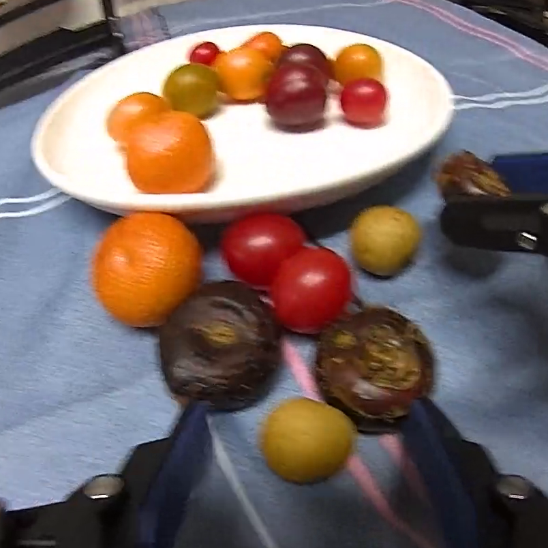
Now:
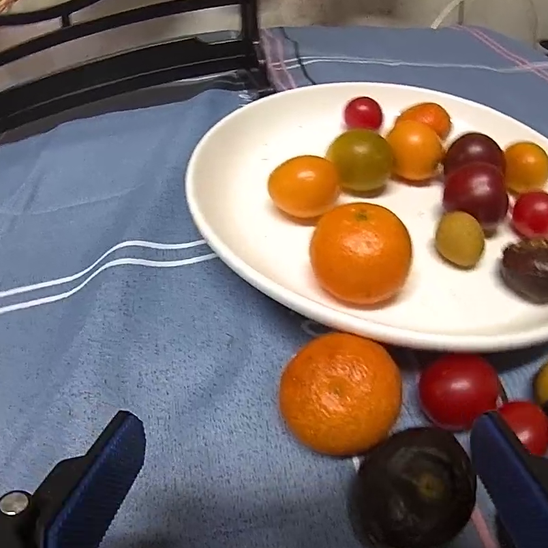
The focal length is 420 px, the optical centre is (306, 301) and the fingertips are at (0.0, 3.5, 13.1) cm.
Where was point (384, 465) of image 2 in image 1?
[176, 321]
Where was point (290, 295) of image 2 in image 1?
[115, 203]
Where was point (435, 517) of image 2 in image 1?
[229, 359]
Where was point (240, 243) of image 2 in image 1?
[81, 177]
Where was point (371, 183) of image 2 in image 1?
[203, 107]
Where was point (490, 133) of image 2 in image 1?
[318, 44]
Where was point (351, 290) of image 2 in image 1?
[157, 184]
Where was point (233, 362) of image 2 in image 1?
[74, 272]
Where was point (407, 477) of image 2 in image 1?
[196, 327]
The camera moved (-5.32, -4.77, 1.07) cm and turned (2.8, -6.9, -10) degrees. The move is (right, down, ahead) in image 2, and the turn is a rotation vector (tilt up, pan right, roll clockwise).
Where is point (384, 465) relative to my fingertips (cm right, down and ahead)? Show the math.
In image 1: (176, 321)
Lens distortion: noticeable, but triangulation still works here
Corrected for the turn = (176, 321) rotated by (-2.8, 6.9, 10) degrees = (226, 323)
Disparity in x = 226 − 384 = -158 px
Pixels from centre = 226 − 306 = -80 px
Depth = (focal length × move right − pixels from centre × move ahead) / disparity = (420 × (-5.32) − (-80) × 1.07) / (-158) = (-2234.4 − (-85.6)) / (-158) = -2148.8 / (-158) = 13.6 cm
Right of the camera ≈ 2.7 cm
Down from the camera ≈ 5.6 cm
Offset = (right, down, depth) − fingertips = (2.7, 5.6, 13.6) − (0.0, 3.5, 13.1) = (2.7, 2.1, 0.5) cm
If I closed now, would that point be between the fingertips? no
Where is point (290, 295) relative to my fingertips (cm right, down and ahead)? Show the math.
In image 1: (115, 203)
Lens distortion: too large to triangulate
Estimated depth ≈ 15.3 cm
Right of the camera = (x − centre x) × depth / focal length = (290 − 306) × 15.3 / 420 = -0.6 cm
Down from the camera = (y − centre y) × depth / focal length = (295 − 301) × 15.3 / 420 = -0.2 cm
Offset = (right, down, depth) − fingertips = (-0.6, -0.2, 15.3) − (0.0, 3.5, 13.1) = (-0.6, -3.7, 2.2) cm
If I closed now, would that point be between the fingertips? no
